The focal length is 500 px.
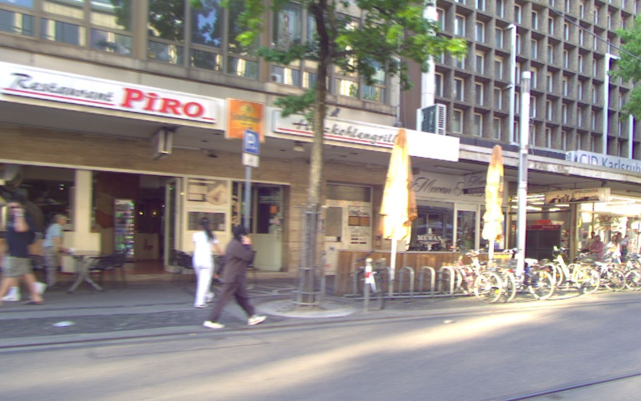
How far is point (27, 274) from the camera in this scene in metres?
8.71

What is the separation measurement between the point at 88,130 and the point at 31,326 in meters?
5.66

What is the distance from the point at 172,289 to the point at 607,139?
62.8 feet

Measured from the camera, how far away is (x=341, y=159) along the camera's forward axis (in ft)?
48.1

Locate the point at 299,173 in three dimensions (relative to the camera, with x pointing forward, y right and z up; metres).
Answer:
(13.98, -0.57, 0.71)

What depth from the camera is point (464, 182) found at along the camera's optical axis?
53.6 ft

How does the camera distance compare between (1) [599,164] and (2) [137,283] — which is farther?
(1) [599,164]

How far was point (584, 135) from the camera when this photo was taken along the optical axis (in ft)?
66.2

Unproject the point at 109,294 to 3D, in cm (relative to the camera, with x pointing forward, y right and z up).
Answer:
(991, -411, -178)

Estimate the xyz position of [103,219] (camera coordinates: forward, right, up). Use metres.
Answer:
(17.01, -7.17, -0.62)

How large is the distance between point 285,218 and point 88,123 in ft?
17.3

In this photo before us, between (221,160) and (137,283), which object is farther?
(221,160)

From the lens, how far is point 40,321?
24.2 ft

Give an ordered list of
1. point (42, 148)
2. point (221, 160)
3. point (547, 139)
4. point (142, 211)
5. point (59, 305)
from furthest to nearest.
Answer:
point (142, 211) → point (547, 139) → point (221, 160) → point (42, 148) → point (59, 305)

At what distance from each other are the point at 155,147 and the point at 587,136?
17.7 meters

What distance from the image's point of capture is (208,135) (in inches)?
439

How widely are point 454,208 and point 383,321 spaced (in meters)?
9.43

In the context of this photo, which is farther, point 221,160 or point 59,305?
point 221,160

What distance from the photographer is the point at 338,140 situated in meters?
11.5

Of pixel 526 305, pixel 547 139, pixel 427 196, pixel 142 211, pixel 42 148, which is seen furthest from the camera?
pixel 142 211

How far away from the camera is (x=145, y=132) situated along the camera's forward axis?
11735mm

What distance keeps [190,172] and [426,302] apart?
6.47 m

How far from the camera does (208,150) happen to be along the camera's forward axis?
42.1 feet
